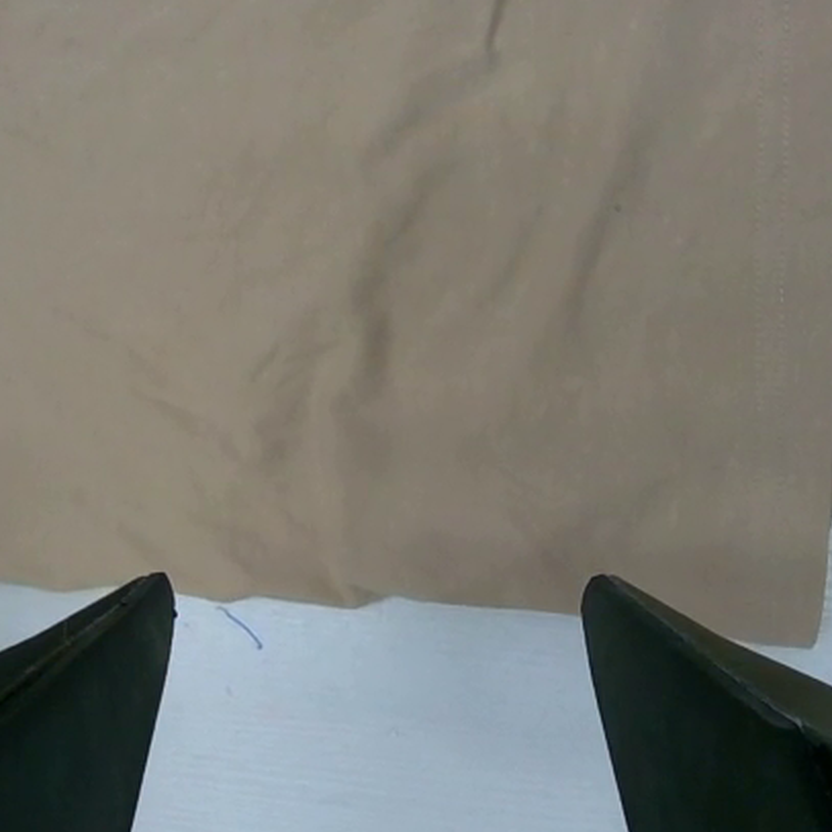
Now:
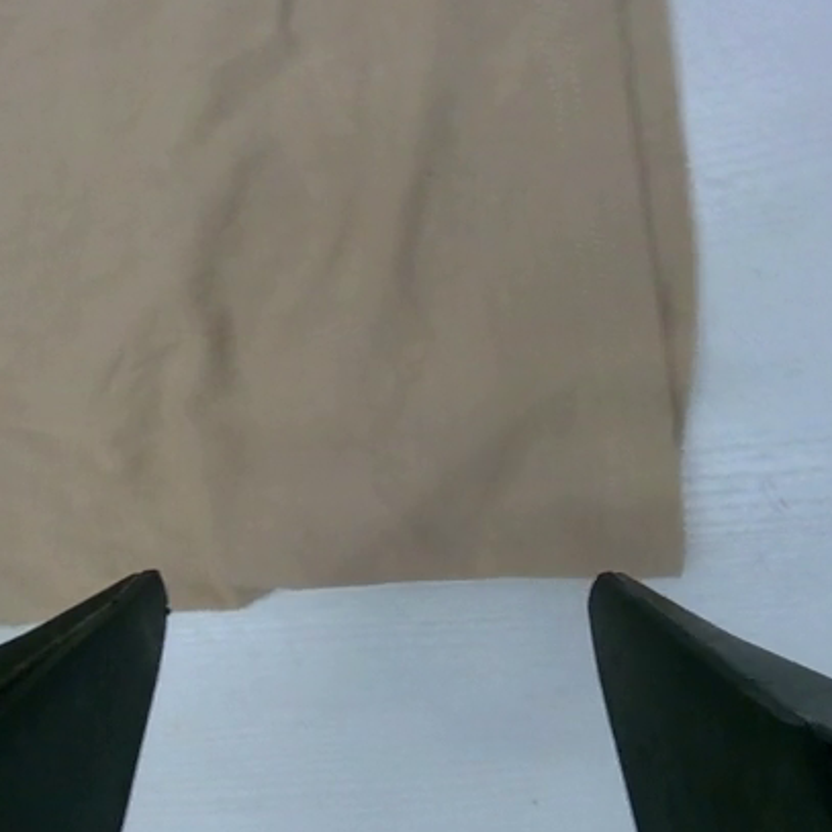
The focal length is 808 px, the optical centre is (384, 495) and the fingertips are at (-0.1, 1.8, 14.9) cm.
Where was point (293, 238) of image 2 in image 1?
[466, 254]
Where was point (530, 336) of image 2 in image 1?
[693, 384]
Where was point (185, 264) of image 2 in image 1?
[353, 267]
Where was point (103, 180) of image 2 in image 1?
[285, 175]
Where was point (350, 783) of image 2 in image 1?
[434, 795]
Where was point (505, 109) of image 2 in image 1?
[705, 153]
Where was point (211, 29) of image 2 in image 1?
[416, 40]
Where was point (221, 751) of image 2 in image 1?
[312, 742]
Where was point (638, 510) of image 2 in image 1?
[776, 574]
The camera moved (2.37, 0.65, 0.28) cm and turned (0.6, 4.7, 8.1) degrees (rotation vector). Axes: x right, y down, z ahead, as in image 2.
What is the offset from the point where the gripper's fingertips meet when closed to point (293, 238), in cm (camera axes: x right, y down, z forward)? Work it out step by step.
Same point in image 1: (466, 254)
Lens distortion: small
With the camera's turn undone = (466, 254) rotated by (-0.6, -4.7, -8.1) degrees = (366, 260)
Parallax in x = 366 - 293 = 73 px
Pixels from centre = 366 - 384 = -18 px
Depth = (focal length · move right - pixels from centre · move ahead) / parallax = (808 · 2.37 - (-18) · 0.28) / 73 = (1914.96 - (-5.04)) / 73 = 1920 / 73 = 26.3 cm
Right of the camera = (x - centre x) · depth / focal length = (293 - 384) · 26.3 / 808 = -3.0 cm
Down from the camera = (y - centre y) · depth / focal length = (238 - 495) · 26.3 / 808 = -8.4 cm
Offset = (right, down, depth) - fingertips = (-3.0, -8.4, 26.3) - (-0.1, 1.8, 14.9) = (-2.9, -10.2, 11.4) cm
Would closing now pinch that exact spot? no
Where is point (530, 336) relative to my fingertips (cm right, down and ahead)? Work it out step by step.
Same point in image 1: (693, 384)
Lens distortion: small
With the camera's turn undone = (693, 384) rotated by (-0.6, -4.7, -8.1) degrees = (602, 359)
Parallax in x = 602 - 530 = 72 px
Pixels from centre = 602 - 384 = 218 px
Depth = (focal length · move right - pixels from centre · move ahead) / parallax = (808 · 2.37 - 218 · 0.28) / 72 = (1914.96 - 61.04) / 72 = 1853.92 / 72 = 25.7 cm
Right of the camera = (x - centre x) · depth / focal length = (530 - 384) · 25.7 / 808 = 4.6 cm
Down from the camera = (y - centre y) · depth / focal length = (336 - 495) · 25.7 / 808 = -5.1 cm
Offset = (right, down, depth) - fingertips = (4.6, -5.1, 25.7) - (-0.1, 1.8, 14.9) = (4.7, -6.9, 10.8) cm
Would closing now pinch that exact spot? no
